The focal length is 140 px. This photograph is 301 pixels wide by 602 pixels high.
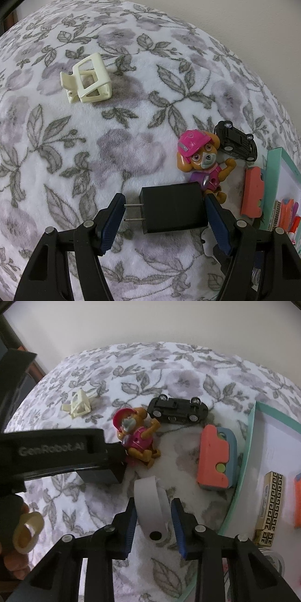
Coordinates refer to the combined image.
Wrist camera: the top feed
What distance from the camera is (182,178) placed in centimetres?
14.1

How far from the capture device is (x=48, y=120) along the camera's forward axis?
121 mm

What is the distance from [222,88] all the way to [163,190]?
17.9 cm

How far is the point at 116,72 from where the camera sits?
15.2 cm

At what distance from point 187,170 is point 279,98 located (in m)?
0.378

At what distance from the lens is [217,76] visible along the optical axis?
17.8 cm

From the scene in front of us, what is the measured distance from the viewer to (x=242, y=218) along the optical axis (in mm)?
148

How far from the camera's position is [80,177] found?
0.388 feet

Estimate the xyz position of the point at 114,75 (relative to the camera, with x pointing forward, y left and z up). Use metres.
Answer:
(0.150, 0.044, 0.089)

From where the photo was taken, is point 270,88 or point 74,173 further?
point 270,88

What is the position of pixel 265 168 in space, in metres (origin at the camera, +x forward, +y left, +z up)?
(0.178, -0.188, -0.026)

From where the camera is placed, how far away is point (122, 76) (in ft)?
0.501

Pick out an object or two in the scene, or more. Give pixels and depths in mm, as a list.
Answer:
- black plug adapter [173, 207]: 99 mm
- pink helmet [190, 142]: 117 mm

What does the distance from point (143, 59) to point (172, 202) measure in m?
0.177

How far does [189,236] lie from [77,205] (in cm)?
11.7

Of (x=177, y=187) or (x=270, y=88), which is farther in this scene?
(x=270, y=88)

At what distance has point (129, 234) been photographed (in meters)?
0.116
